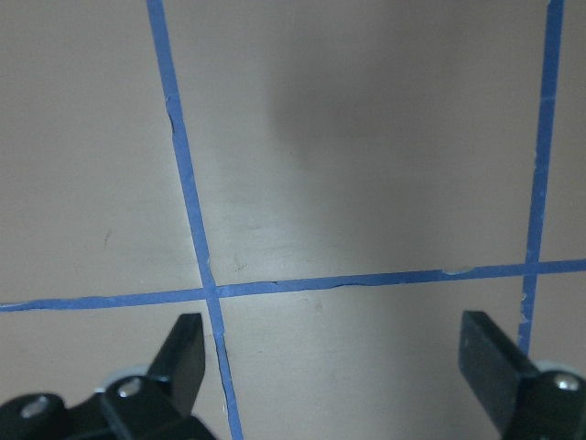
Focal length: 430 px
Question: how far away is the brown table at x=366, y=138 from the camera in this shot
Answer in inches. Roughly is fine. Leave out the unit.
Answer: 11

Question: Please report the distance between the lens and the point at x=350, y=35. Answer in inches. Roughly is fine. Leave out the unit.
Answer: 10

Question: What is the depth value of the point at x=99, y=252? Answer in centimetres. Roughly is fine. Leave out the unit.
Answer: 32

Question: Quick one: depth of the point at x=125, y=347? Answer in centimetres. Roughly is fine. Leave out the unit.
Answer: 35

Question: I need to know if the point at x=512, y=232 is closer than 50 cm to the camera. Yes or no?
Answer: yes

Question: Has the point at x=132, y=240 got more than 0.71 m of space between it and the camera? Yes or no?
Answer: no

